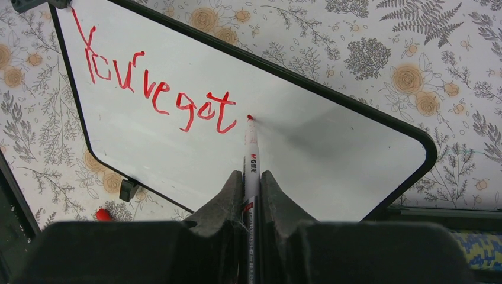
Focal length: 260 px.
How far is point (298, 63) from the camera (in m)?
0.34
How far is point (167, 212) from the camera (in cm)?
33.3
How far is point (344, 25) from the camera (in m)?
0.35
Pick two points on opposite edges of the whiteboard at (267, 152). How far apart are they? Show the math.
Physical span ≈ 30.1 cm
Edges: (65, 63), (386, 205)
Apparent span = sqrt((386 - 65)^2 + (205 - 63)^2) = 351 px
